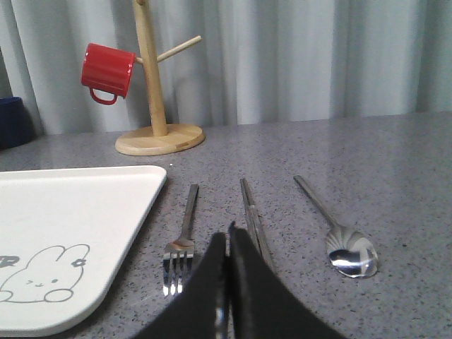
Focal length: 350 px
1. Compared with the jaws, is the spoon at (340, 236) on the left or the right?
Right
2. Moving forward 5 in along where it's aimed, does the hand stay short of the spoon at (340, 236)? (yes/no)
Yes
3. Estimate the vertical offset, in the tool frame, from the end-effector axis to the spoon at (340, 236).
Down: 3.7 in
